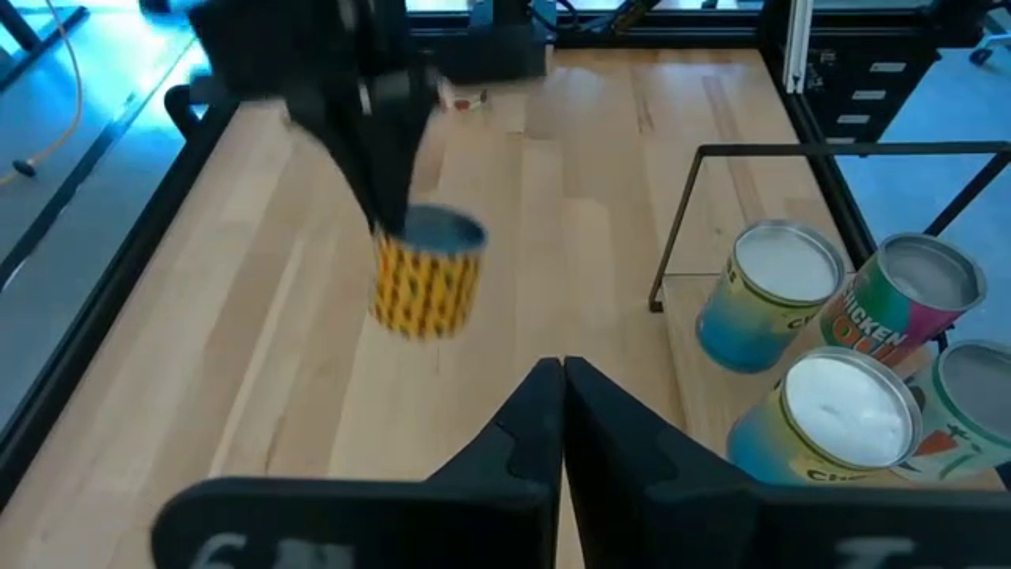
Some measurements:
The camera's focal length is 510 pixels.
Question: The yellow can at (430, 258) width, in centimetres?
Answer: 5.6

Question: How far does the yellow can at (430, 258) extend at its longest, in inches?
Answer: 3.2

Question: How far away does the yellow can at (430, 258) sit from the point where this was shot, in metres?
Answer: 0.275

